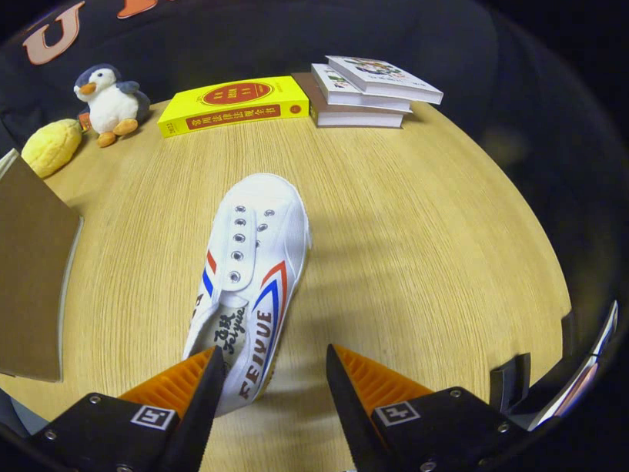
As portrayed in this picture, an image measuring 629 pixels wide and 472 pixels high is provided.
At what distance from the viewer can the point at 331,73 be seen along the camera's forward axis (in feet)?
1.384

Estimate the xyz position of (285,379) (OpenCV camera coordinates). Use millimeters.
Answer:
(-19, 137, 178)

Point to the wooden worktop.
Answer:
(426,255)

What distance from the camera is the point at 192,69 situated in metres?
0.510

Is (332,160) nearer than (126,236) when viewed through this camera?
No

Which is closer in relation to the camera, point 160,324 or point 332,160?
point 160,324

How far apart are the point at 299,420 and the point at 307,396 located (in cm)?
2.7

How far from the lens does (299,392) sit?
0.173 metres

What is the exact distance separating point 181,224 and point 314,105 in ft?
0.984

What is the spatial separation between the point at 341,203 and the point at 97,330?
32.5 centimetres

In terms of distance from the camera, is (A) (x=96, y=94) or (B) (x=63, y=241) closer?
(B) (x=63, y=241)

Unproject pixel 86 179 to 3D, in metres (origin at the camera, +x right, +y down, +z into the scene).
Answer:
(-0.403, -0.129, 0.308)

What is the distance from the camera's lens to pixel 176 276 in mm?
225

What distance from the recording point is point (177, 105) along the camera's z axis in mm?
380

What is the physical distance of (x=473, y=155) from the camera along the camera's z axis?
15.50 inches

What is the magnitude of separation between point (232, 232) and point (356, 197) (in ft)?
0.546

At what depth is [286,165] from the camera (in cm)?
32.5

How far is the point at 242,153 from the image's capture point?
33.7 cm
